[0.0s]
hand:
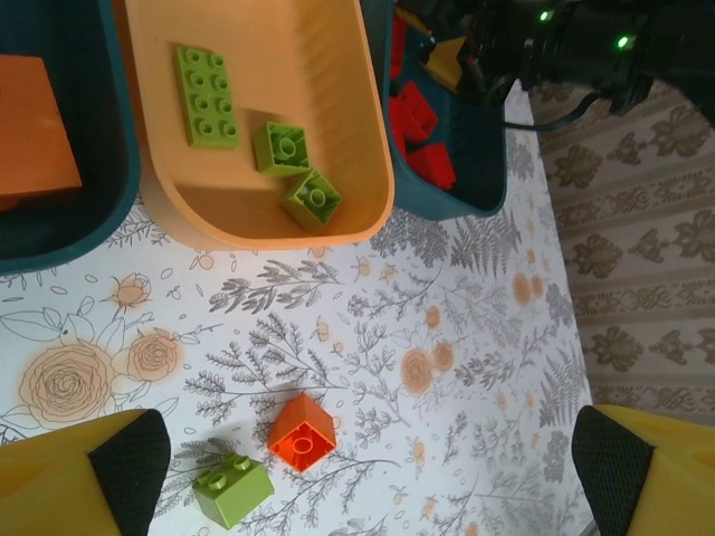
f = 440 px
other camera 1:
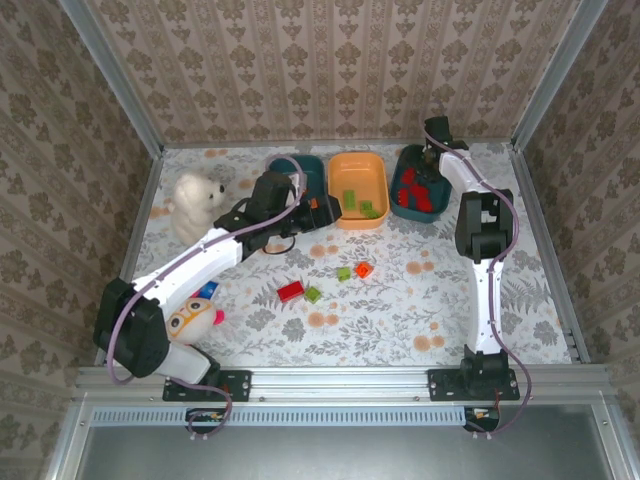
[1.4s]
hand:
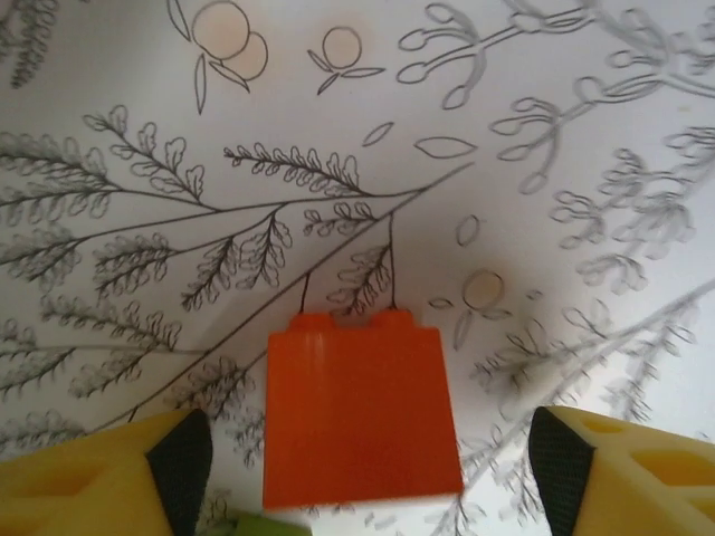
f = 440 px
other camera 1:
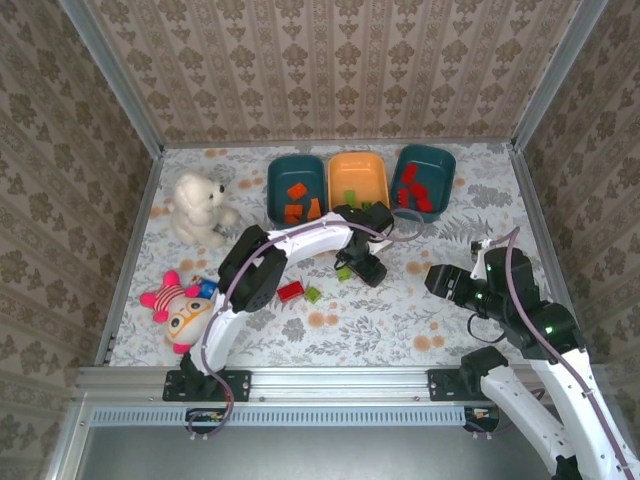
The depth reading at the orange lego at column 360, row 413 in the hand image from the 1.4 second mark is 0.072 m.
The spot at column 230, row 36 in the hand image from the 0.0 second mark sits 0.313 m from the camera.
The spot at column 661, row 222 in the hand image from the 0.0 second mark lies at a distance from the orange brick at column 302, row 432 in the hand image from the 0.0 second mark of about 0.569 m.
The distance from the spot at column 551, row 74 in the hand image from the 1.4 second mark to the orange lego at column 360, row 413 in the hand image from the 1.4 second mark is 0.070 m.
